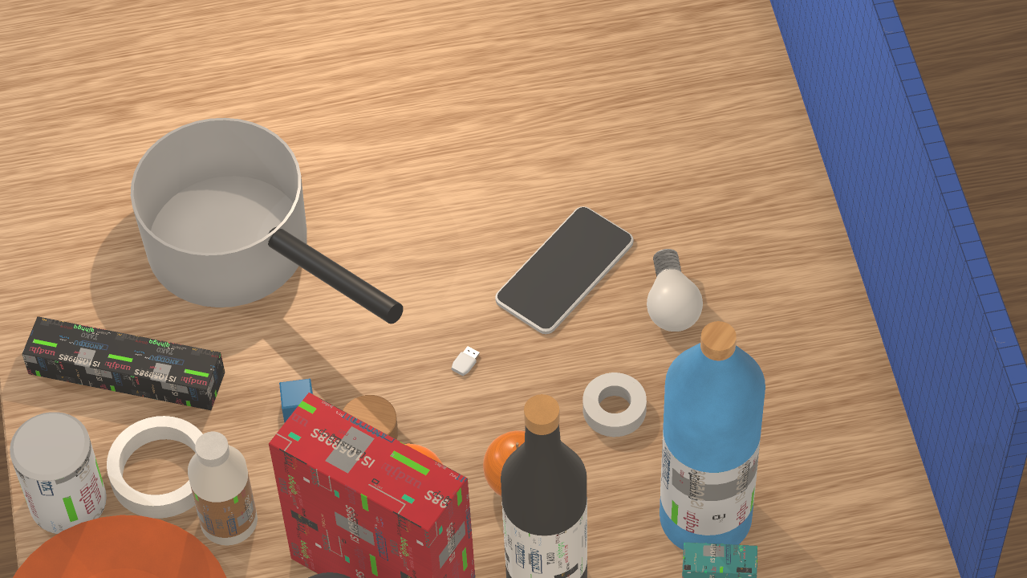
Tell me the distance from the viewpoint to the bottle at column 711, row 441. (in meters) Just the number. 2.31
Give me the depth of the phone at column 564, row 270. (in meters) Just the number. 2.66
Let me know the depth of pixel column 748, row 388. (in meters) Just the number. 2.29
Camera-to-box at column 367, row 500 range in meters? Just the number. 2.29
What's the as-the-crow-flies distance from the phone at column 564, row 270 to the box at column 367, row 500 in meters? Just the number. 0.46
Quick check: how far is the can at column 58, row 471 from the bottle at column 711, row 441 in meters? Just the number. 0.60
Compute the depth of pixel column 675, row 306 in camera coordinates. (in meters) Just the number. 2.59
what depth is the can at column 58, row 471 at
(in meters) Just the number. 2.43
